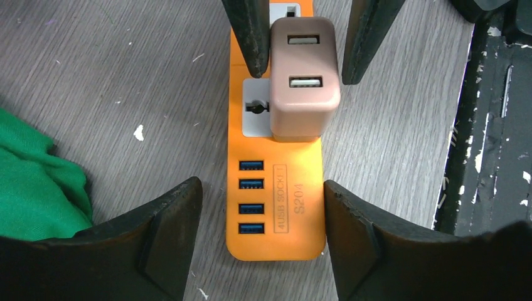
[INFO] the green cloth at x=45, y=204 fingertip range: 4.2 in.
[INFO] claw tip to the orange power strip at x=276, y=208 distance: 0.9 in.
